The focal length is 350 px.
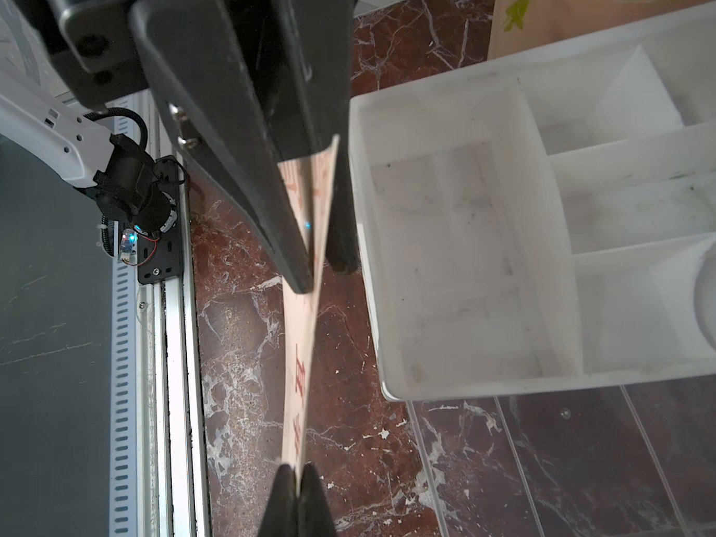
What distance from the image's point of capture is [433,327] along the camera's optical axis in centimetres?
24.1

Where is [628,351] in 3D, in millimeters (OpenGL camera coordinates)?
(147, -44, -228)

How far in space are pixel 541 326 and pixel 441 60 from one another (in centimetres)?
46.0

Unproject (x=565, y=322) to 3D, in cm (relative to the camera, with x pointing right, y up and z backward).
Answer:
(10.9, -2.8, -21.5)

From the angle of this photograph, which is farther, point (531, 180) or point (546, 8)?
point (546, 8)

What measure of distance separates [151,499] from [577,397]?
1.649 feet

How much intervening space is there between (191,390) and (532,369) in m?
0.39

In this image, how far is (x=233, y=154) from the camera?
89mm

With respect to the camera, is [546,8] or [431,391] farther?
[546,8]

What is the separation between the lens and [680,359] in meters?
0.22

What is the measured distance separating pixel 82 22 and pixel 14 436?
0.62 meters

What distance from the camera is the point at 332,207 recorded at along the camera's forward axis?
10.9 centimetres

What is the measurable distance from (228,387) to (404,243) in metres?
0.31

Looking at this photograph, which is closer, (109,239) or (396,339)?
(396,339)

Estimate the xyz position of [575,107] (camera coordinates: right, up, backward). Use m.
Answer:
(0.137, 0.098, -0.263)

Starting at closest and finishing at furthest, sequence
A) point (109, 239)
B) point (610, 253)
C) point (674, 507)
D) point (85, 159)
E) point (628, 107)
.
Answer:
1. point (610, 253)
2. point (628, 107)
3. point (85, 159)
4. point (674, 507)
5. point (109, 239)

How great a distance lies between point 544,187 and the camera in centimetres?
21.5

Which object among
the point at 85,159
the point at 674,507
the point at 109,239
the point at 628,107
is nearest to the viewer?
the point at 628,107

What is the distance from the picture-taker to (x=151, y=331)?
45.2 cm

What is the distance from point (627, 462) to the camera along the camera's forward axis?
0.40 m

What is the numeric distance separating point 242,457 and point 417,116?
392 millimetres

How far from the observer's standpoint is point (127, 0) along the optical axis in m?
0.07

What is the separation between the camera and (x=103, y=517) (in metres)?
0.39
